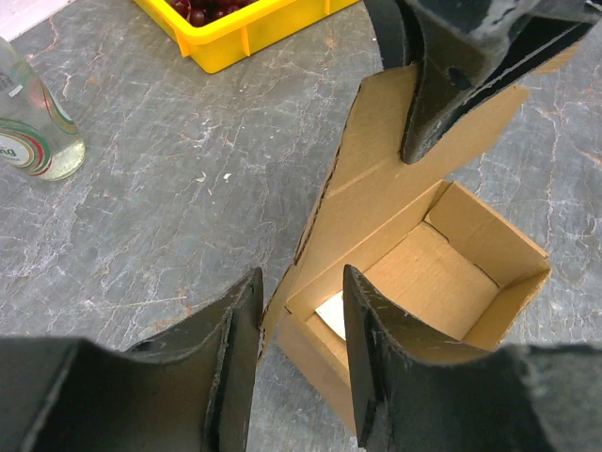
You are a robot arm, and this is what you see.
Q1. How far into the scene is point <198, 336>, counting from the camera in centimeters? Digits only.
A1. 7.9

Q2. What is the depth value of point <261, 187> in centimeters? Digits only.
A2. 35.2

Q3. Is it point <481, 414> or point <462, 330> that's closer to the camera?
A3. point <481, 414>

Q4. Is point <372, 388> or is point <96, 80> the farther one from the camera?
A4. point <96, 80>

Q5. Point <112, 37> — depth in centimeters? Digits only.
A5. 45.5

